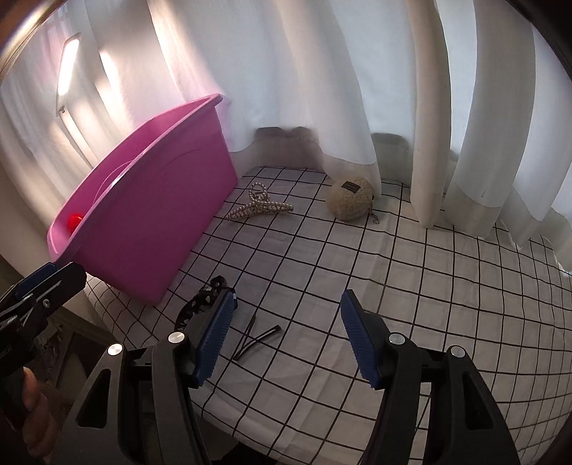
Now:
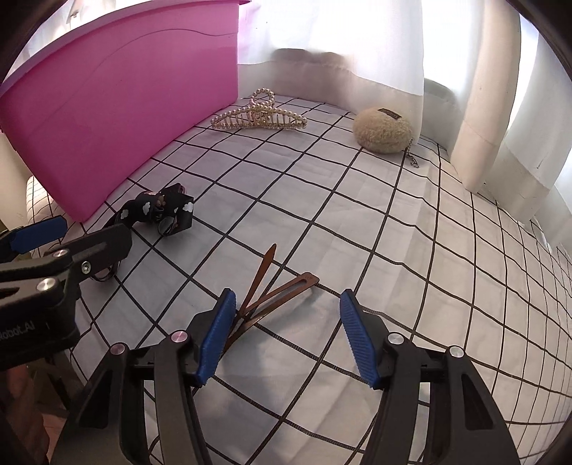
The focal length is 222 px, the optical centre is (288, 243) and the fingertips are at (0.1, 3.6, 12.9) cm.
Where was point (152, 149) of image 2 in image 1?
[189, 243]
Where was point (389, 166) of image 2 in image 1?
[355, 230]
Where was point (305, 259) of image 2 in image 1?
[302, 313]
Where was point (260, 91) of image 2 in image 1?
[255, 185]
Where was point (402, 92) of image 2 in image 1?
[358, 164]
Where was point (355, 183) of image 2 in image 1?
[329, 255]
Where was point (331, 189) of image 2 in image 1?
[314, 264]
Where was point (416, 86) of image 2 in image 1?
[368, 157]
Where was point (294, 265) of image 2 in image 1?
[297, 318]
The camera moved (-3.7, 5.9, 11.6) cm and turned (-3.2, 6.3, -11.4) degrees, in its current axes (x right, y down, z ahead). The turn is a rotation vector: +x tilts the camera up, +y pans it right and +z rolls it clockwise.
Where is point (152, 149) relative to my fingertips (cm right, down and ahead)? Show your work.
Match in image 1: (189, 243)
Lens distortion: too large to triangulate
Depth ~ 20.6 cm
Right of the camera ~ -15.9 cm
Down from the camera ~ -11.0 cm
From the fingertips = (right, down, depth) - fingertips = (-15.9, -11.0, 20.6) - (0.1, 3.6, 12.9) = (-16.0, -14.6, 7.7) cm
Would the fingertips close on that exact spot? no
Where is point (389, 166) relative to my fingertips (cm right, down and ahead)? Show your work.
Match in image 1: (355, 230)
Lens distortion: too large to triangulate
Depth ~ 19.8 cm
Right of the camera ~ 10.3 cm
Down from the camera ~ -7.8 cm
From the fingertips = (right, down, depth) - fingertips = (10.3, -7.8, 19.8) - (0.1, 3.6, 12.9) = (10.2, -11.4, 6.9) cm
Would the fingertips close on that exact spot? no
